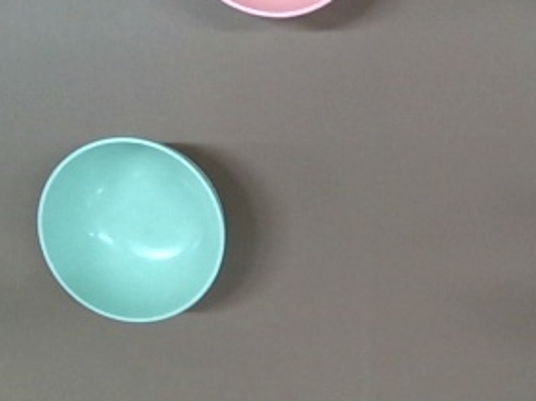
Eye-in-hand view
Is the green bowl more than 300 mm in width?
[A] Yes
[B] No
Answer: B
